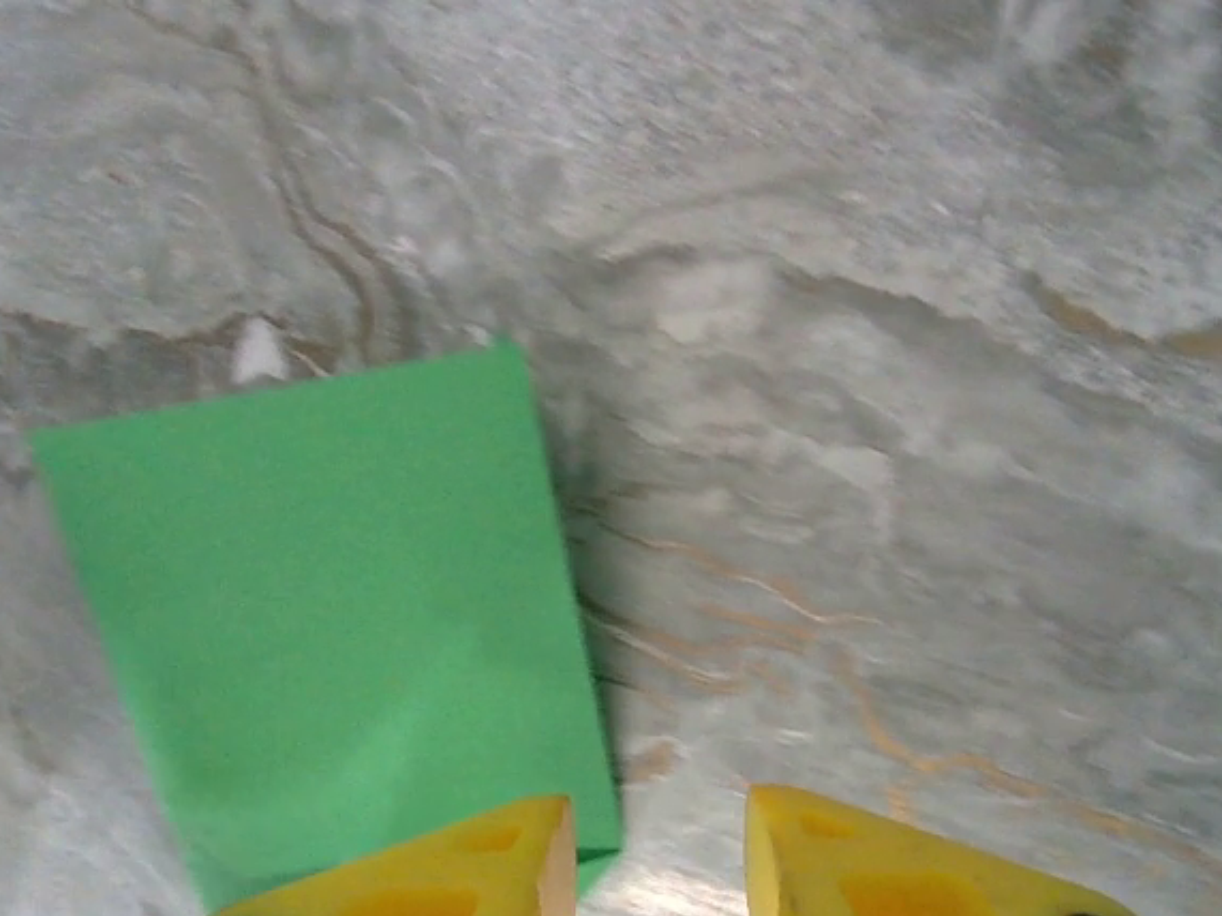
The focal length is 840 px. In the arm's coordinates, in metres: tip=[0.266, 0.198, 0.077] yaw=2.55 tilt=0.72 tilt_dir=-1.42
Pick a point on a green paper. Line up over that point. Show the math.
Green paper: pixel (322, 566)
Spot straight below the gripper: (838, 735)
Offset right in the picture ≈ -0.086 m
Offset up in the picture ≈ 0.031 m
Picture right, in the arm's axes = (cos(yaw), sin(yaw)) = (cos(2.55), sin(2.55)) = (-0.830, 0.558)
Picture up, in the arm's axes = (-sin(yaw), cos(yaw)) = (-0.558, -0.830)
Move = offset right · picture right + offset up · picture up = -0.086 · (-0.830, 0.558) + 0.031 · (-0.558, -0.830) = (0.054, -0.074) m
Goal = tip + move = (0.266, 0.198) + (0.054, -0.074) = (0.320, 0.124) m
Distance to move = √(0.054² + (-0.074)²) = 0.092 m
Lined up before moving (within 0.02 m)? 0.092 ≥ 0.02, so no
